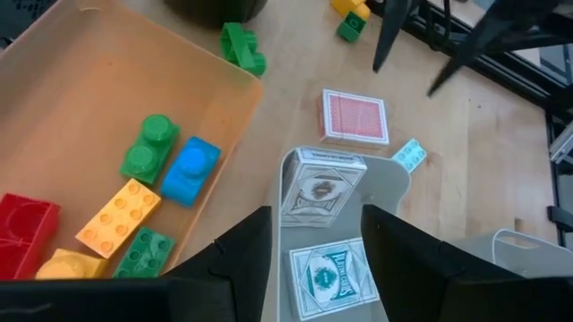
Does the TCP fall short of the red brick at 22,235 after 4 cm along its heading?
Yes
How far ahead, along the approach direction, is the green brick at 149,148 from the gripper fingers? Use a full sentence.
In the pointing direction, the distance still to close between the jaws and the green brick at 149,148 is 15.0 cm.
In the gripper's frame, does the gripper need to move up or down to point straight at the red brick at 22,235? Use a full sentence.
To aim directly at the red brick at 22,235, the end effector must shift, in its own frame, down.
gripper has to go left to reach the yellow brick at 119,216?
Yes
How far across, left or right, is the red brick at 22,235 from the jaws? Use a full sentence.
Measured left/right from the fingertips, the red brick at 22,235 sits 20.6 cm left.
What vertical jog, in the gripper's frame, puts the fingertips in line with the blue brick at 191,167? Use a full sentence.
The gripper's vertical error to the blue brick at 191,167, expressed in its own frame, is 3.2 cm down.
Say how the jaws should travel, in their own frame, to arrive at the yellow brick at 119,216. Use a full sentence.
The hand-frame displacement from the fingertips to the yellow brick at 119,216 is 15.6 cm left, 7.2 cm down and 12.0 cm forward.
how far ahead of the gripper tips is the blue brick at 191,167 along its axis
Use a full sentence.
Along the gripper's pointing direction, the blue brick at 191,167 lies ahead of the fingertips by 13.4 cm.
